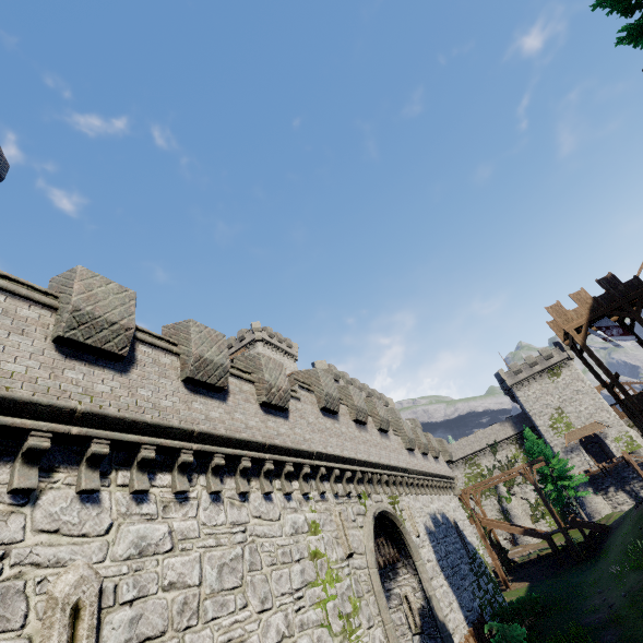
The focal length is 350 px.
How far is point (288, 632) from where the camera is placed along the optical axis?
8411 millimetres

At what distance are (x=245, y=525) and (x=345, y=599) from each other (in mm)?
4462

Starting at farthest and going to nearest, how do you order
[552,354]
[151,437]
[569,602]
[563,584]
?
[552,354] → [563,584] → [569,602] → [151,437]

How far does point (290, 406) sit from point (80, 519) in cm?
753

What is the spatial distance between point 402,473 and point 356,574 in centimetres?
854

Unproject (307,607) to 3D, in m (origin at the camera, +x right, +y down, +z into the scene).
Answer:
(-0.36, 7.48, 9.29)

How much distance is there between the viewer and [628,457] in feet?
148

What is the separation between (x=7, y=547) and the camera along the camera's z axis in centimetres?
519

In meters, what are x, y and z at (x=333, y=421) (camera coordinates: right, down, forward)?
(0.53, 4.37, 15.30)

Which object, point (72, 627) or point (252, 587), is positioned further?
point (252, 587)

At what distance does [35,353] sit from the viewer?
6424mm

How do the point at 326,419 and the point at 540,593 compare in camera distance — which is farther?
the point at 540,593

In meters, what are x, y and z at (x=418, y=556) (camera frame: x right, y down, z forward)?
(4.44, 10.69, 16.07)

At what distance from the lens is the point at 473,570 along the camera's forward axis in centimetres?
2219

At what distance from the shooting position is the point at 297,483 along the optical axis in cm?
1176

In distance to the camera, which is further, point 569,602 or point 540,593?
point 540,593

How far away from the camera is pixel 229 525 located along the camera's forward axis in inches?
339

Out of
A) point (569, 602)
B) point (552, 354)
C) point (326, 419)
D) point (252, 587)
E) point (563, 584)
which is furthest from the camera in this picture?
point (552, 354)

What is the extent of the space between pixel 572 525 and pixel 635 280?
20797 millimetres

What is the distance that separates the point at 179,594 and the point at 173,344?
5.54m

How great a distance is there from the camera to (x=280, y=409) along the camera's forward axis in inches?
476

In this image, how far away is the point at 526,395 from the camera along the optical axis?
55401 mm

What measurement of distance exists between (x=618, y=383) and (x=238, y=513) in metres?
26.3
